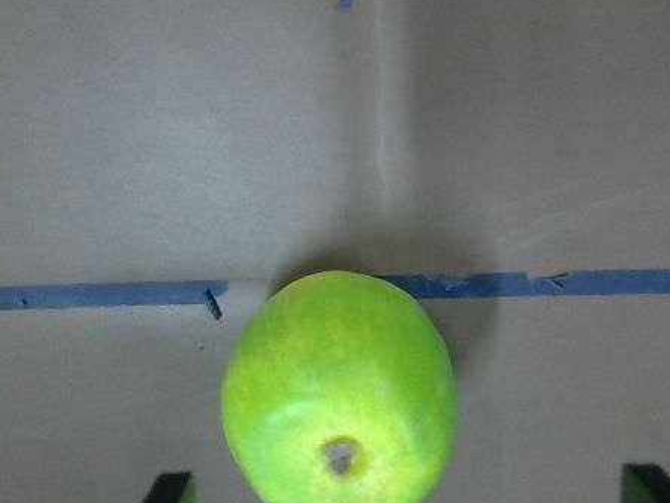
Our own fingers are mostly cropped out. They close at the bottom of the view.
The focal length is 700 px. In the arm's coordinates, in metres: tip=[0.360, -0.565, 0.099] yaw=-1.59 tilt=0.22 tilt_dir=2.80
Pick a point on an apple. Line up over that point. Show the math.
Apple: at (341, 390)
Spot straight below the gripper: (403, 386)
Error right in the picture ≈ -0.018 m
Error up in the picture ≈ 0.000 m
Picture right, in the arm's axes = (cos(yaw), sin(yaw)) = (cos(-1.59), sin(-1.59)) = (-0.019, -1.000)
Picture up, in the arm's axes = (-sin(yaw), cos(yaw)) = (1.000, -0.019)
Move = error right * picture right + error up * picture up = -0.018 * (-0.019, -1.000) + 0.000 * (1.000, -0.019) = (0.000, 0.018) m
New position = tip + move = (0.360, -0.565) + (0.000, 0.018) = (0.360, -0.547) m
Length of the move = sqrt(0.000^2 + 0.018^2) = 0.018 m
Already lined up (within 0.02 m)? 0.018 < 0.02, so yes
